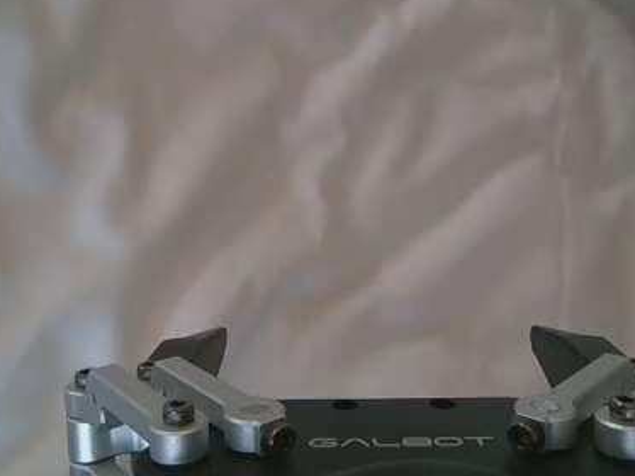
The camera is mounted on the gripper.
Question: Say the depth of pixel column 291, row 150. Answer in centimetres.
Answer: 36.8 cm

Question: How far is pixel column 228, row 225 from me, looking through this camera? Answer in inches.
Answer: 11.7 in

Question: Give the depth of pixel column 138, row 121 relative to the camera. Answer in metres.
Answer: 0.303 m

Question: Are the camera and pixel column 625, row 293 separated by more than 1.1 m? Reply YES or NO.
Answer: NO

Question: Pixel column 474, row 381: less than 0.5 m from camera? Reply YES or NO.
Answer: YES

